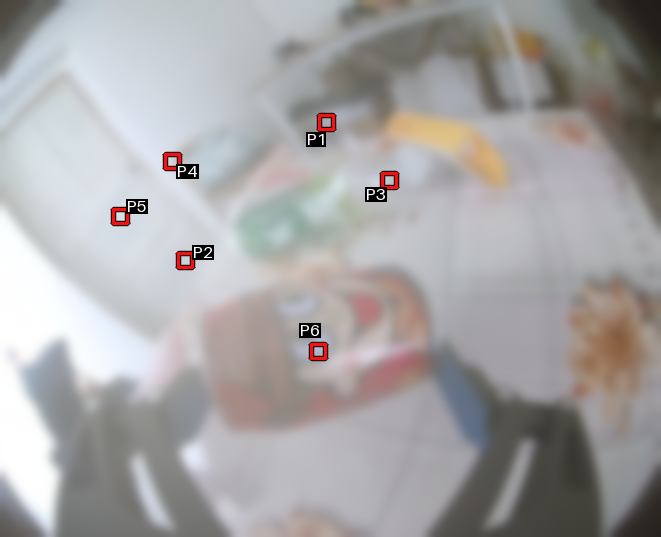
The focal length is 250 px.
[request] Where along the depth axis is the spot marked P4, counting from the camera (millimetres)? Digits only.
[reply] 1188
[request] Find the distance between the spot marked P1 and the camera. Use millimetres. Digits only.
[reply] 1197
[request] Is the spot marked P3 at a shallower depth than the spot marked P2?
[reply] yes
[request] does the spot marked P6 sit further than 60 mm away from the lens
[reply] yes
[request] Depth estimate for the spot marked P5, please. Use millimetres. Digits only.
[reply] 1114
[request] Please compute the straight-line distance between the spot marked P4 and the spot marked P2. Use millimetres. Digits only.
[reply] 658
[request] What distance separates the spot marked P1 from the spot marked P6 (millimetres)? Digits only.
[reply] 1360
